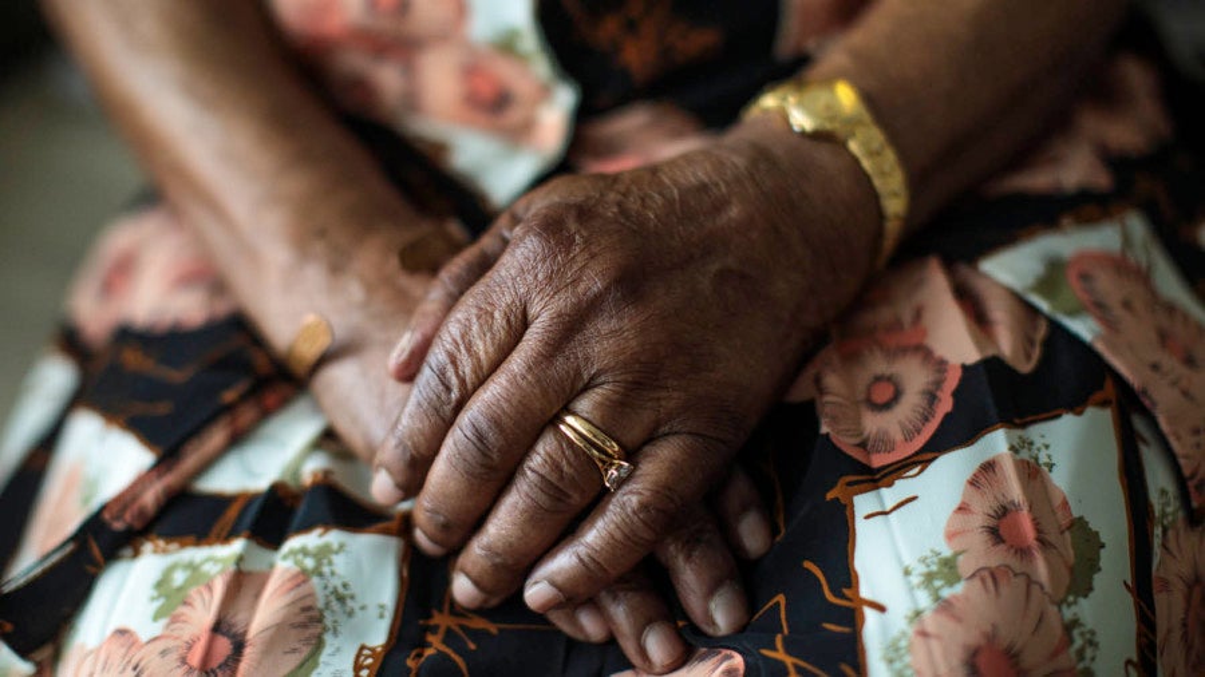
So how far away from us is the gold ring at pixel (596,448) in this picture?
I'd estimate 13.7 inches.
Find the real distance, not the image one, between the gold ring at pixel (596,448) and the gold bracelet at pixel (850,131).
Somewhere around 5.4 inches.
